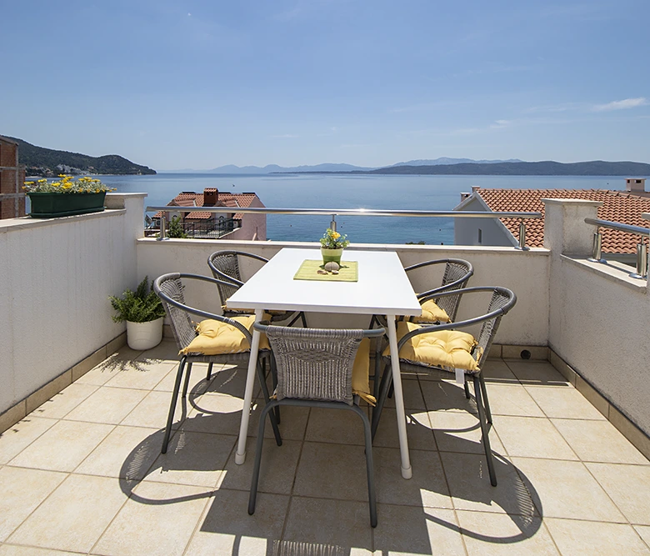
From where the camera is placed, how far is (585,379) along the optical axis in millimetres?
2725

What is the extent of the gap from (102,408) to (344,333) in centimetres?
169

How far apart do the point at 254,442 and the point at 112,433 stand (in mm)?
727

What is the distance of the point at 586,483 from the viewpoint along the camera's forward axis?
74.4 inches

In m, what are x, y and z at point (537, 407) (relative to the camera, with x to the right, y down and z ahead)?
(1.23, 0.75, 2.59)

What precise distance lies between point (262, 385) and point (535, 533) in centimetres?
123

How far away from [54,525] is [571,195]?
37.5ft

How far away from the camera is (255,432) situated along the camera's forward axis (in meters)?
2.29

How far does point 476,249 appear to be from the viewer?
3.32 meters

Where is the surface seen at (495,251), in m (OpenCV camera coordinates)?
(1.26, -0.20, 3.31)

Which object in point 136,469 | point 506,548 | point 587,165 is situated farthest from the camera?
point 587,165

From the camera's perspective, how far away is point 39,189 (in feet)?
9.02

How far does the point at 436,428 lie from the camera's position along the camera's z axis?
7.76 ft

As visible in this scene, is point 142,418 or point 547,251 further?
point 547,251

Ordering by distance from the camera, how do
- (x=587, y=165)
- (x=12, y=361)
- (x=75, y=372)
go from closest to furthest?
1. (x=12, y=361)
2. (x=75, y=372)
3. (x=587, y=165)

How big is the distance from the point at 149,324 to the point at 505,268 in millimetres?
2690

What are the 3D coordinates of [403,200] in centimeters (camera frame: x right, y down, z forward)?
(1300, -1280, 7381)

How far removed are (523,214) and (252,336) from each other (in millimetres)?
2252

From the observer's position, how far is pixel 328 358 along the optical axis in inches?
65.5

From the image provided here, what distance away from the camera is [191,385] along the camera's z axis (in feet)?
9.37

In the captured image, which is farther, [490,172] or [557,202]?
[490,172]

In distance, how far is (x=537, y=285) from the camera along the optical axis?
10.8 ft

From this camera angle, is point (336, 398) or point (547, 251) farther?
point (547, 251)
